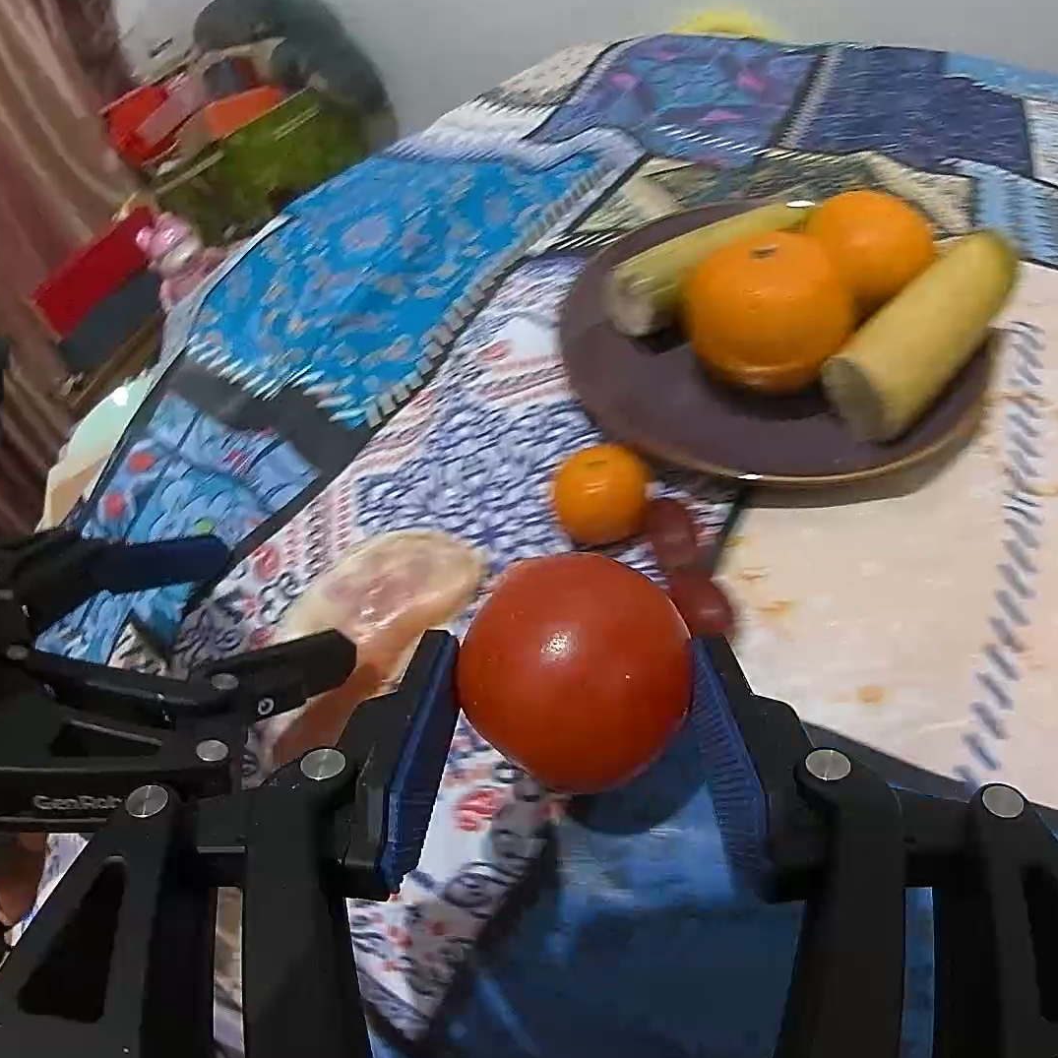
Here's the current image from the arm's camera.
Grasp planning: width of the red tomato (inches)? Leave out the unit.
1.8

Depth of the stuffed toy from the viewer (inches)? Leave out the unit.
29.6

